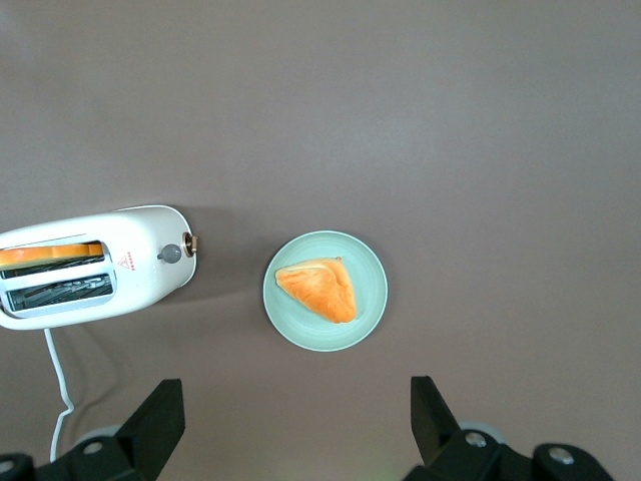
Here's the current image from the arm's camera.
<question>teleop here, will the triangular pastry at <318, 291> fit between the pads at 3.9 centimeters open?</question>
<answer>no</answer>
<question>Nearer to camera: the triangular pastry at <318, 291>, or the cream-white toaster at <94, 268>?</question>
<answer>Between the triangular pastry at <318, 291> and the cream-white toaster at <94, 268>, the lens is nearest to the cream-white toaster.</answer>
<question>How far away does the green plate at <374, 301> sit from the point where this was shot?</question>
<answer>The camera is separated from the green plate at <374, 301> by 63.6 centimeters.</answer>
